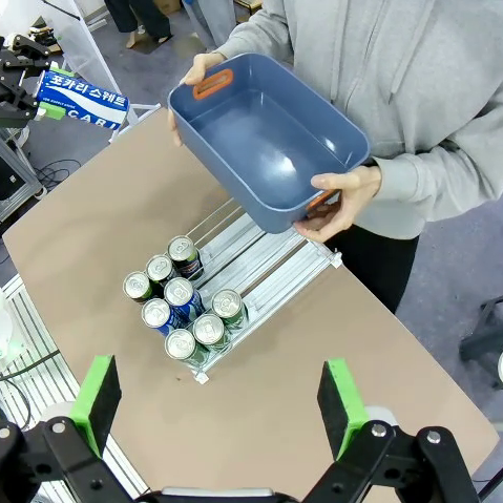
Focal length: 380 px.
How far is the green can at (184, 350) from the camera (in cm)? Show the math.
Physical size ≈ 4.6 cm
Endpoints: (176, 360), (195, 340)
Size in pixels = √((195 − 176)² + (360 − 340)²) = 28 px
Distance = focal length × physical size ÷ size in pixels = 380 × 4.6 ÷ 28 = 62.4 cm
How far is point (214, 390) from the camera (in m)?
0.71
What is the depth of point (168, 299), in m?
0.65
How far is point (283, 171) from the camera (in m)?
0.61
